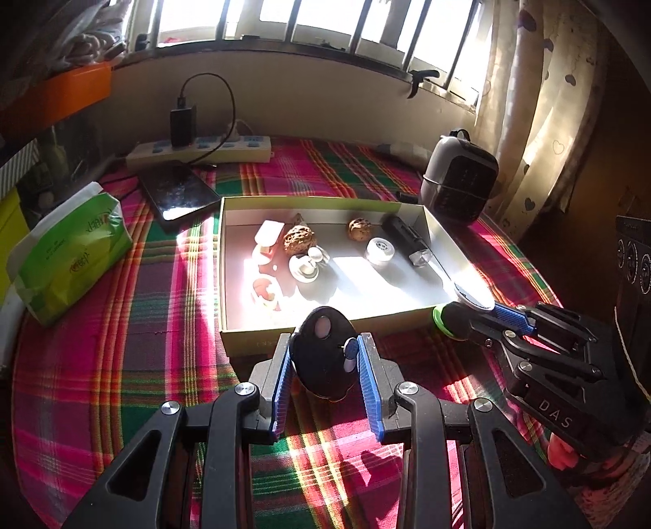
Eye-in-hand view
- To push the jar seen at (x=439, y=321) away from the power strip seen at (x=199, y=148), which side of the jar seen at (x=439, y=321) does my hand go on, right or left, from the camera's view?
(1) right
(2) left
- 2
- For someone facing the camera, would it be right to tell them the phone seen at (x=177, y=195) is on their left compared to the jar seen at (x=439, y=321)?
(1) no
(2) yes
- 1
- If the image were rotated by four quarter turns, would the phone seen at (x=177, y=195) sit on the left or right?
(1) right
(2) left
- 2
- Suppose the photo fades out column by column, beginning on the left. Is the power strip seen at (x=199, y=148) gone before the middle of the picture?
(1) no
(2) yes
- 2
